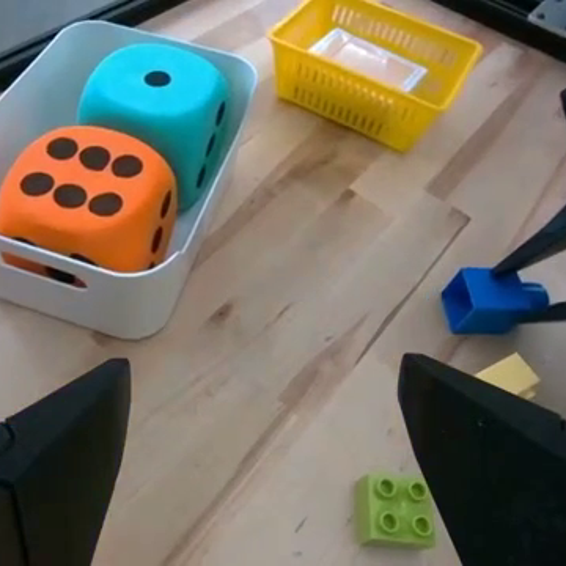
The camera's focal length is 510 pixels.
If the teal die seen at column 158, row 88 were exchanged with the small blue block seen at column 486, row 301, would the teal die seen at column 158, row 88 have to travel leftward in the camera's view?
1: no
2: yes

1

Rotating the image by a half turn, which half holds the small blue block seen at column 486, row 301, right or left?
1: right
2: left

2

Measured horizontally, which side edge of the photo is a shorter distance from the orange die seen at column 87, row 194: right or left?
1: left
2: right

1

If y increases upward from the bottom of the image, is the y of the teal die seen at column 158, row 88 minus the y of the small blue block seen at column 486, row 301 positive or negative?
1: negative
2: positive

2

